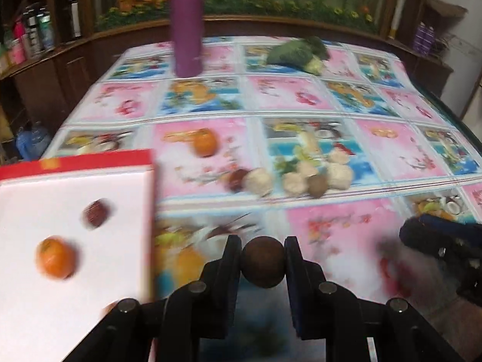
Dragging both straight at the camera, does the small orange at pixel (x=204, y=139) reach it after the round brown fruit at pixel (x=261, y=261)?
[1] no [2] yes
2
Would `dist(the small orange at pixel (x=204, y=139)) < dist(the round brown fruit at pixel (x=261, y=261))` evaluate to true, with dist measured from the camera?
[1] no [2] yes
1
